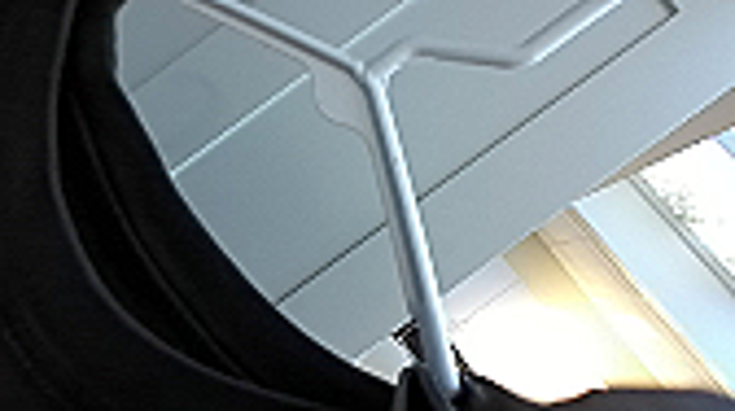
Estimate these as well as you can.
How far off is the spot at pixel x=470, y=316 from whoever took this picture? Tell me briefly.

Looks like 10.3 feet.

